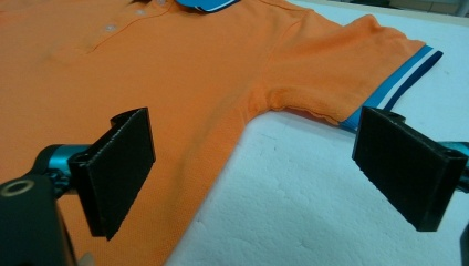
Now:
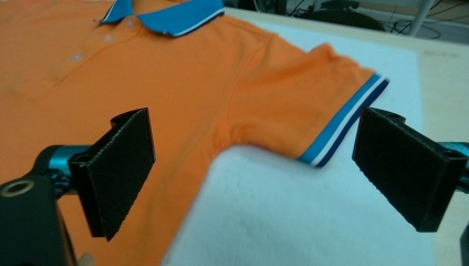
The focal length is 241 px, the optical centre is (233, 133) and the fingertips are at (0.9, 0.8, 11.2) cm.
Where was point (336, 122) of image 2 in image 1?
[383, 90]
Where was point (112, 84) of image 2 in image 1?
[143, 53]
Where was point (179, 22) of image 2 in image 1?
out of view
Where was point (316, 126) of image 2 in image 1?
[362, 93]
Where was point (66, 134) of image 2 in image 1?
[99, 96]
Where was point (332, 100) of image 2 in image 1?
[378, 69]
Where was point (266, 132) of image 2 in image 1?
[305, 97]
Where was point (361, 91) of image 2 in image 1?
[410, 62]
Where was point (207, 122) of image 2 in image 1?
[241, 86]
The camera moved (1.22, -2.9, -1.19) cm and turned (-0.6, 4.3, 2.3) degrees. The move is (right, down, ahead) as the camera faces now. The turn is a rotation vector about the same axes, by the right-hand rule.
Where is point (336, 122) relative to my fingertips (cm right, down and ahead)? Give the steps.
Same point in image 1: (383, 90)
Lens distortion: small
With the camera's turn undone = (383, 90) rotated by (0.6, -4.3, -2.3) degrees = (357, 84)
Shift in y = 84 − 122 = -38 px
Pixels from centre = 84 − 133 = -49 px
Depth = (focal length × move down − pixels from centre × move ahead) ÷ shift = (241 × (-2.9) − (-49) × (-1.19)) ÷ (-38) = (-698.9 − 58.31) ÷ (-38) = -757.21 ÷ (-38) = 19.9 cm
Right of the camera = (x − centre x) × depth ÷ focal length = (336 − 233) × 19.9 ÷ 241 = 8.5 cm
Down from the camera = (y − centre y) × depth ÷ focal length = (122 − 133) × 19.9 ÷ 241 = -0.9 cm
Offset = (right, down, depth) − fingertips = (8.5, -0.9, 19.9) − (0.9, 0.8, 11.2) = (7.6, -1.7, 8.7) cm
If I closed now, would that point be between the fingertips? no
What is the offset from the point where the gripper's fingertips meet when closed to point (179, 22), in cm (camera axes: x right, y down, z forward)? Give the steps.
Same point in image 1: out of view, so can't triangulate
Depth by eye ≈ 31.5 cm
Right of the camera = (x − centre x) × depth ÷ focal length = (179 − 233) × 31.5 ÷ 241 = -7.1 cm
Down from the camera = (y − centre y) × depth ÷ focal length = (22 − 133) × 31.5 ÷ 241 = -14.5 cm
Offset = (right, down, depth) − fingertips = (-7.1, -14.5, 31.5) − (0.9, 0.8, 11.2) = (-8.0, -15.3, 20.3) cm
If I closed now, would that point be between the fingertips? no
